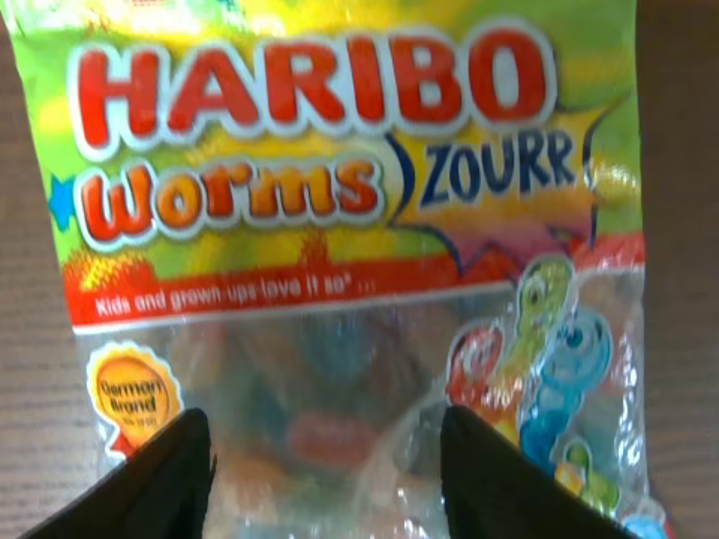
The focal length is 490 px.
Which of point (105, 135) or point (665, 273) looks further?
point (665, 273)

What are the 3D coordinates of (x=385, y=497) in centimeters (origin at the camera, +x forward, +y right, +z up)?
(10.4, 0.5, -4.9)

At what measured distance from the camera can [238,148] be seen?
98 millimetres

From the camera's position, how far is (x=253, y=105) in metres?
0.100

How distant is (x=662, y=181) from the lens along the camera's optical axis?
129mm

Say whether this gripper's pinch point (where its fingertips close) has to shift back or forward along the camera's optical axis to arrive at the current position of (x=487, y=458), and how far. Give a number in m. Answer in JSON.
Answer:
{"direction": "back", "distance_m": 0.019}

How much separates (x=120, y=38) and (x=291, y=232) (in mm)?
57

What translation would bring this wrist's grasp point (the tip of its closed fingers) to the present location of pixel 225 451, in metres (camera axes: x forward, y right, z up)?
(0.006, -0.020, -0.004)

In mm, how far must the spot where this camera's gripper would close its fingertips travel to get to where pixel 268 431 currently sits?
12

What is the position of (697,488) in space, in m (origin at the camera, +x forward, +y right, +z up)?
(0.135, 0.088, -0.058)

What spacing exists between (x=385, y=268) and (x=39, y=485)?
104 millimetres

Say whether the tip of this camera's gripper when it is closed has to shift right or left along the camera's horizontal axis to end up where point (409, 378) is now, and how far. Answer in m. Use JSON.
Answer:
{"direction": "right", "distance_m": 0.018}

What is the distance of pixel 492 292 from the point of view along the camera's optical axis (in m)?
0.104

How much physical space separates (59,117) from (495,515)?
110 millimetres

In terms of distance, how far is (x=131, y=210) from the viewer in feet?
0.321

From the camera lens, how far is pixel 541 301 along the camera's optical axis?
10.9 centimetres

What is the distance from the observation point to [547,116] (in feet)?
0.372

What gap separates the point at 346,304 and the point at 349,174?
2.7 cm

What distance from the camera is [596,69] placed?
0.382 ft

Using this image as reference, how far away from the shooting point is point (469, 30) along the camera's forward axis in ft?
0.367

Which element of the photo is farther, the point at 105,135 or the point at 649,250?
the point at 649,250

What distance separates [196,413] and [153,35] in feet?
0.261

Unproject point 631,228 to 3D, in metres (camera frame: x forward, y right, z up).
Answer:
(0.117, 0.062, 0.010)

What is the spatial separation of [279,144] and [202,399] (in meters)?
0.056

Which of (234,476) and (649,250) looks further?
(649,250)
